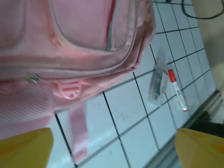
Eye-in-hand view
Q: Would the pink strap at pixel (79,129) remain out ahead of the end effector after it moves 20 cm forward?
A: no
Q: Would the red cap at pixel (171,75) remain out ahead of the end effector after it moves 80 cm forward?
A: no
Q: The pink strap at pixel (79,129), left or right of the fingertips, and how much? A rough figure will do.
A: Something like 6 cm to the left.
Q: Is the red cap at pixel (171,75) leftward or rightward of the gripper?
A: Right, judging by the image.
